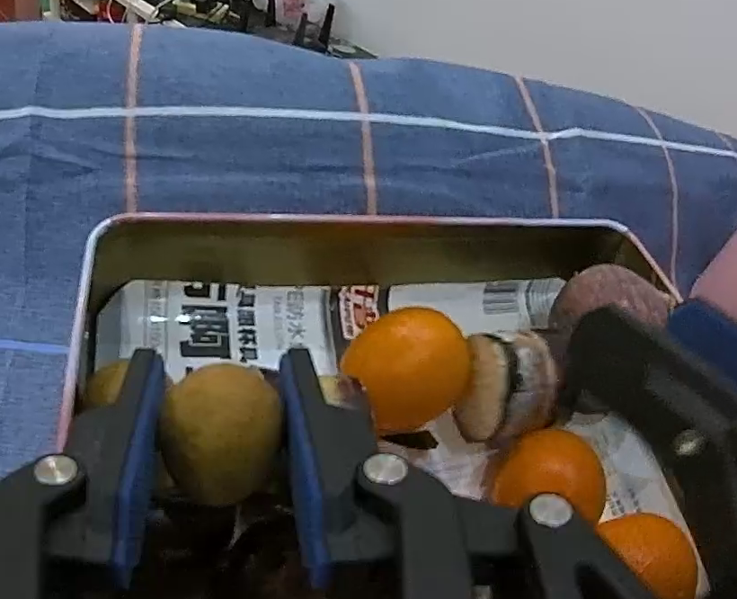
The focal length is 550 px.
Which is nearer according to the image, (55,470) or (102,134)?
(55,470)

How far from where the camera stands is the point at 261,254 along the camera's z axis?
171 mm

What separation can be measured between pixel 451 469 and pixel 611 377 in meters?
0.073

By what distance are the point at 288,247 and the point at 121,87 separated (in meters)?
0.090

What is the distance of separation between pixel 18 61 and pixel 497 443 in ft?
0.720

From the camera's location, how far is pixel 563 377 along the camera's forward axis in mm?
157

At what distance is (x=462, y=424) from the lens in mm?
167

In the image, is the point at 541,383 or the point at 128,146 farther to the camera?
the point at 128,146

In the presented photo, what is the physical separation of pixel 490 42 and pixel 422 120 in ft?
3.221

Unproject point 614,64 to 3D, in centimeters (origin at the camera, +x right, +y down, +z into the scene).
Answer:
(48.5, -40.3, 89.1)

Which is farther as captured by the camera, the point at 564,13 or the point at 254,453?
the point at 564,13

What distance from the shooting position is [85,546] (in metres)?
0.064

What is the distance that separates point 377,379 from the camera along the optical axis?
155 millimetres

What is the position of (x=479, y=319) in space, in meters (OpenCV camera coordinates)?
(0.043, 0.008, 0.212)

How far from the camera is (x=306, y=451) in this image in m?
0.090

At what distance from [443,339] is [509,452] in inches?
1.57

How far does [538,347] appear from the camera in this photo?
159 mm

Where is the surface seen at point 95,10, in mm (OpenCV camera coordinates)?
(-886, -981, 1508)

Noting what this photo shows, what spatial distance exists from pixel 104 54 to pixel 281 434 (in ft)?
0.536

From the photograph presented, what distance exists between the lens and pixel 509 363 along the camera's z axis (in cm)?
15.5

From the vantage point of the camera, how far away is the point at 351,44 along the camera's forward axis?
1.297 metres

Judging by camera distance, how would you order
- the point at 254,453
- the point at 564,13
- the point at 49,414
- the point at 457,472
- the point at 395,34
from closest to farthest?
the point at 254,453
the point at 49,414
the point at 457,472
the point at 564,13
the point at 395,34

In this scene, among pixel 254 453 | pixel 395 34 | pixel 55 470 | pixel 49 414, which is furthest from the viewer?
pixel 395 34
